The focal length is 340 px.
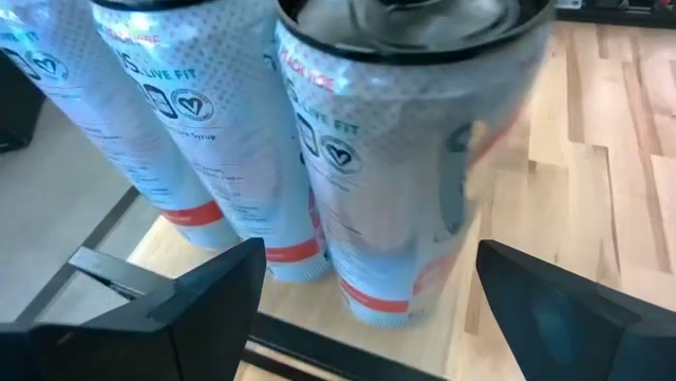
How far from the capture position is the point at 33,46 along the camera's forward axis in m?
0.097

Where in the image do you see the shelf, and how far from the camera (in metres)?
[158, 248], 0.216 metres

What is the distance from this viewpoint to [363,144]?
0.221ft

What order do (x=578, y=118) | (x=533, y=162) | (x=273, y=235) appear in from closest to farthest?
1. (x=273, y=235)
2. (x=533, y=162)
3. (x=578, y=118)

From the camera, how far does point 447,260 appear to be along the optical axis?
0.117 m

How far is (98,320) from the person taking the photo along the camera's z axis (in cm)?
5.8

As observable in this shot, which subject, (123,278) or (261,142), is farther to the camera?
(123,278)

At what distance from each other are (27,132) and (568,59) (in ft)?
8.002

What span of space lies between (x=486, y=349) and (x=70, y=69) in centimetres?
33.6

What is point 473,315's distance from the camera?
0.316 meters

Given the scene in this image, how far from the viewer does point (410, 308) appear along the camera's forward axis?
0.149m

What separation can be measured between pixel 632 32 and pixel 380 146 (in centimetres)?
69.1

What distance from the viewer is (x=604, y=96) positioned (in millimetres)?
459

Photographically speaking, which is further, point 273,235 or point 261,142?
point 273,235

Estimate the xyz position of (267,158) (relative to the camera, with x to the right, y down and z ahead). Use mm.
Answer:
(-23, -11, 109)

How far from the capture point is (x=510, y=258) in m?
0.089

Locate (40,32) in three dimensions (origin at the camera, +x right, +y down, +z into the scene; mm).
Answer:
(-83, -45, 94)

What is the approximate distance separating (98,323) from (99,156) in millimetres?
2056
